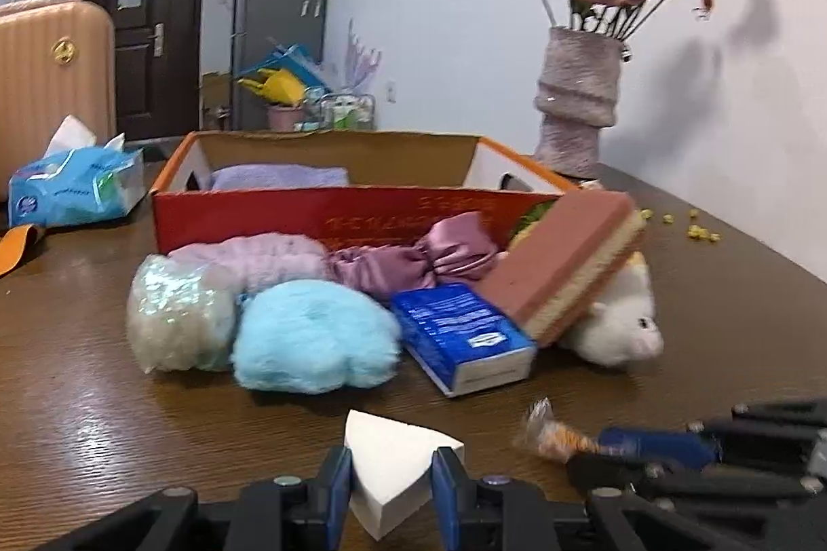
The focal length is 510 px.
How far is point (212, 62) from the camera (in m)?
3.839
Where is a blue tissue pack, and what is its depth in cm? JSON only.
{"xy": [465, 337], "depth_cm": 26.0}
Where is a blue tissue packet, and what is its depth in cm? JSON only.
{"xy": [71, 184], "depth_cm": 39.0}
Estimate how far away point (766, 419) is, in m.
0.168
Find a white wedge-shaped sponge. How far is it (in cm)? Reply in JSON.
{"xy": [397, 459], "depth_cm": 14.6}
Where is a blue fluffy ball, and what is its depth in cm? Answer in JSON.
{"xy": [315, 337], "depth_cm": 23.5}
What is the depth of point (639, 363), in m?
0.302
